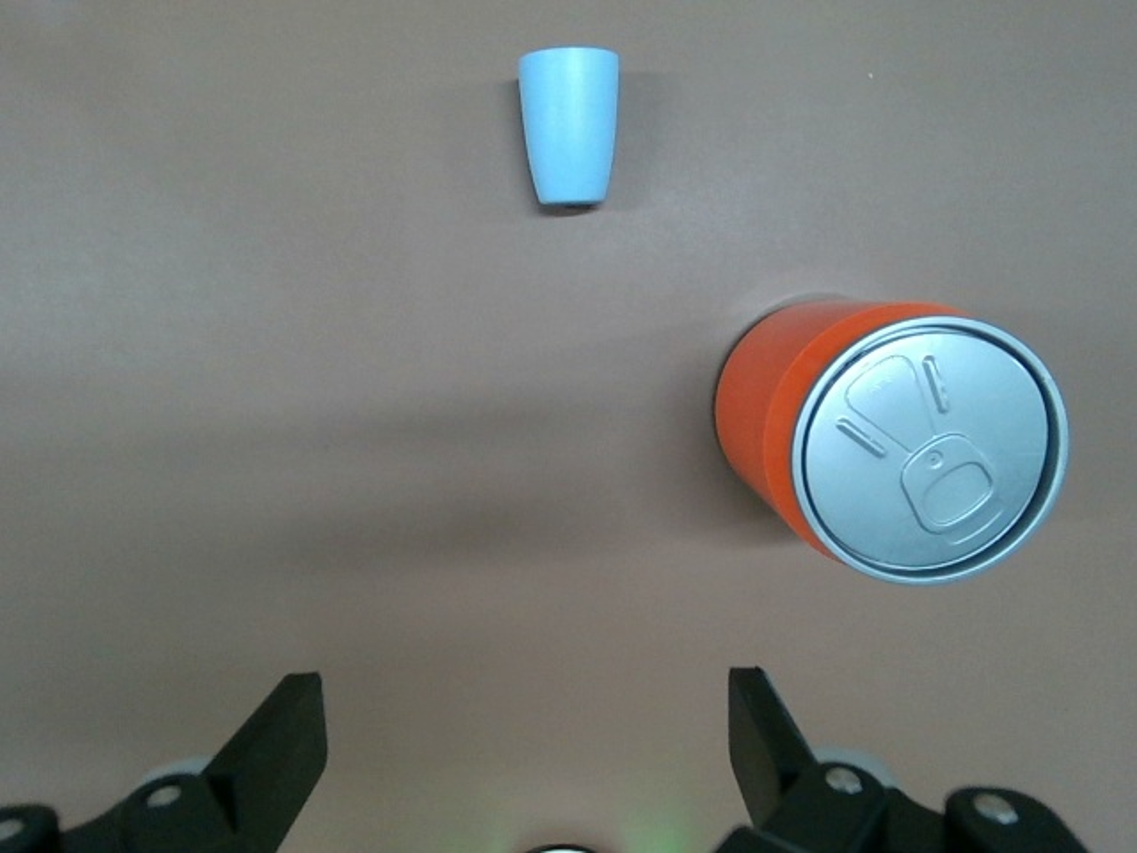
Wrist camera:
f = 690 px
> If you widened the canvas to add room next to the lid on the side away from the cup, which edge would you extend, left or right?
right
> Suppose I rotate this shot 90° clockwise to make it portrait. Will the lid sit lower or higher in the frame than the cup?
lower
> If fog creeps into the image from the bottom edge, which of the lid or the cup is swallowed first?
the lid
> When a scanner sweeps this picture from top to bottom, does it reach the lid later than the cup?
yes
